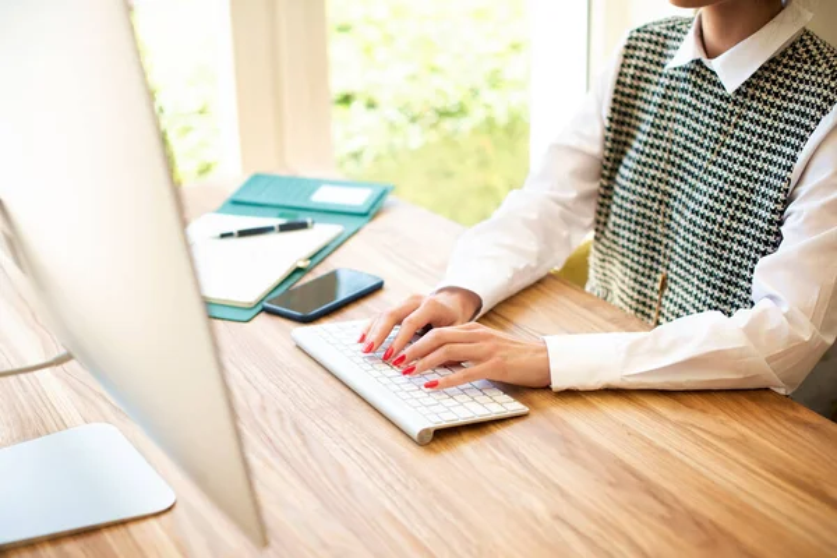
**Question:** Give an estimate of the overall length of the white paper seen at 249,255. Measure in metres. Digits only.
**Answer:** 0.19

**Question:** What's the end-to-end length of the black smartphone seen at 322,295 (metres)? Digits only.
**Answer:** 0.14

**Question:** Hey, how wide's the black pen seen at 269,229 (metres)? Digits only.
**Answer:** 0.01

